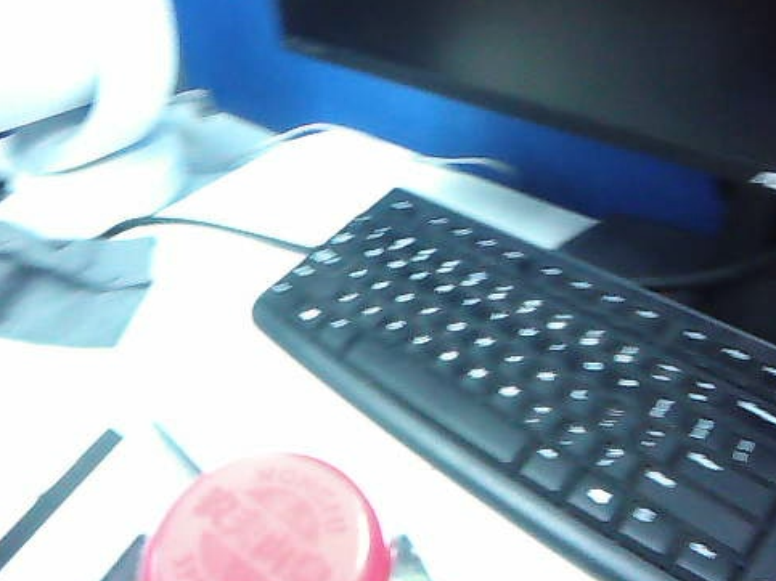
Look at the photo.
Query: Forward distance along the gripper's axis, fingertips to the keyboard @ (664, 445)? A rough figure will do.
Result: About 0.18 metres
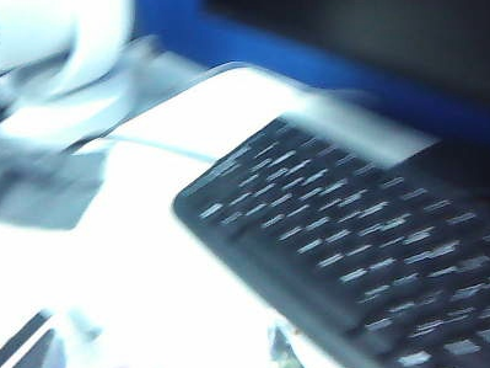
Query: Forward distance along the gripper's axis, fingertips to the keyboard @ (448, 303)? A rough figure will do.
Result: About 0.18 metres
